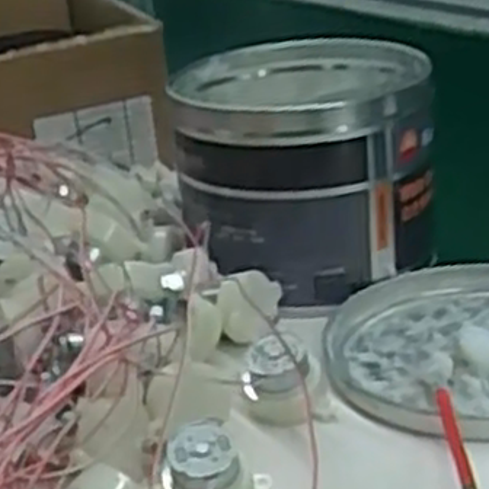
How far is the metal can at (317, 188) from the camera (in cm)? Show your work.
Endpoints: (303, 38), (303, 307)
True size ≈ 13.7 cm
Size in pixels = 307 − 38 = 269 px
Focal length ≈ 1060 px
Distance = focal length × true size / size in pixels = 1060 × 13.7 / 269 = 54.0 cm
